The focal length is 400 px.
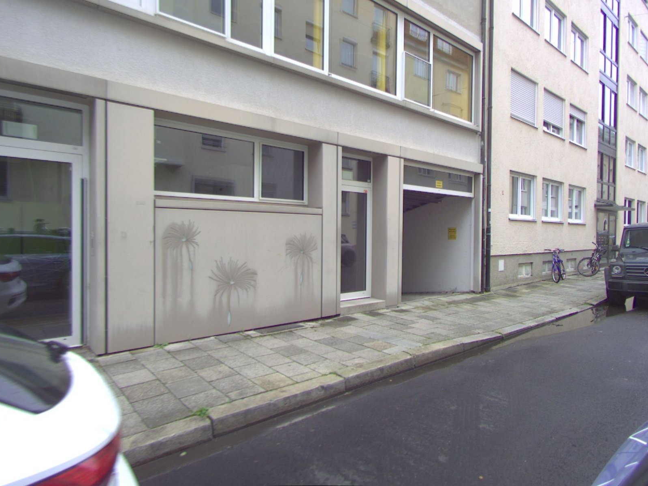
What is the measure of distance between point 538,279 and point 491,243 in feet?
11.0

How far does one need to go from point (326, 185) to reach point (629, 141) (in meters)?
20.1

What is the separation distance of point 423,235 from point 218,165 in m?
6.03

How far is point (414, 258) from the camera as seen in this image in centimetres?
1159

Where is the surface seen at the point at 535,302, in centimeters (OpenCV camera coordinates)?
(484, 130, 927)

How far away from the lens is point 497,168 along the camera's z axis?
1066 cm

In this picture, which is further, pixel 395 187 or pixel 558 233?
pixel 558 233

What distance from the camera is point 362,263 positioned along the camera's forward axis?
8141 mm

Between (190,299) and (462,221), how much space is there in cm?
755

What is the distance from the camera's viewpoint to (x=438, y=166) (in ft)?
29.4

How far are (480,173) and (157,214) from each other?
25.7ft

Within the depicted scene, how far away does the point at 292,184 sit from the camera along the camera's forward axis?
22.5 feet

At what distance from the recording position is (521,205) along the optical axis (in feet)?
38.9

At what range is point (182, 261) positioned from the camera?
5.15m

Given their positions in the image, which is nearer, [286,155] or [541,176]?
[286,155]

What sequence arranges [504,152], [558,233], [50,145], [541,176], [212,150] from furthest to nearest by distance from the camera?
1. [558,233]
2. [541,176]
3. [504,152]
4. [212,150]
5. [50,145]

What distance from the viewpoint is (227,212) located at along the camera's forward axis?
5.51 metres

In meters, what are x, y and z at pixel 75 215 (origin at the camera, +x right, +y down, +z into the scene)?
(-2.94, -0.31, 4.71)

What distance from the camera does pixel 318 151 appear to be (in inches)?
266

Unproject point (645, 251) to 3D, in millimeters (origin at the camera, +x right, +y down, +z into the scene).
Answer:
(7398, 190, 9329)

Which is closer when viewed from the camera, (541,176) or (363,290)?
(363,290)

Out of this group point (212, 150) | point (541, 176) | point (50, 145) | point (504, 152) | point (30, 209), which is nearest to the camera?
point (50, 145)

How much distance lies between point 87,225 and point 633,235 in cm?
1206
